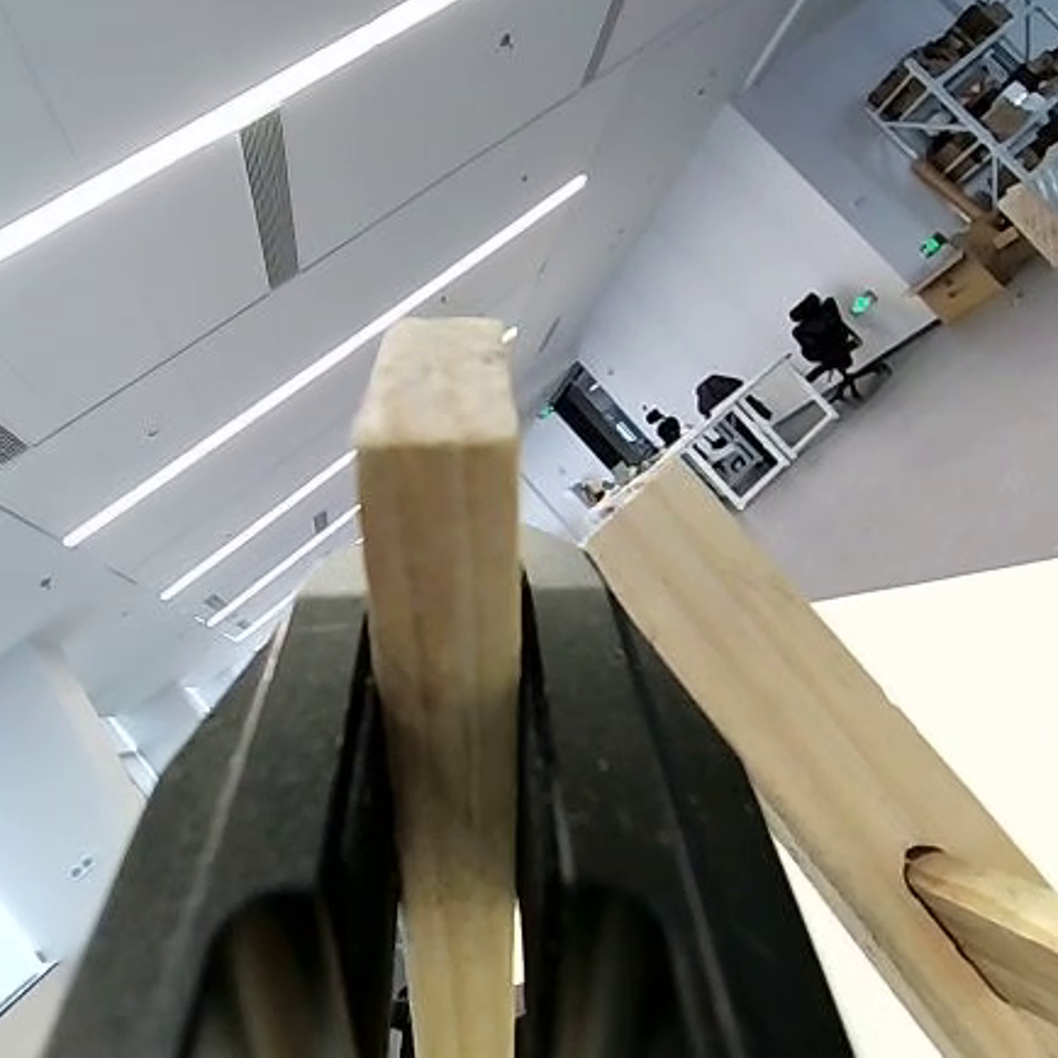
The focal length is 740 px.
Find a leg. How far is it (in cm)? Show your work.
Location: (440, 620)
Edge pixels: (378, 692), (517, 685)
Size in pixels = √((517 − 378)² + (692 − 685)²) = 139 px
Actual size ≈ 1.3 cm
Distance from the camera = focal length × actual size / size in pixels = 740 × 1.3 / 139 = 6.9 cm
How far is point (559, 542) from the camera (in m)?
0.08
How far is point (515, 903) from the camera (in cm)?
8.0
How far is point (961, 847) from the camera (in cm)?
13.6
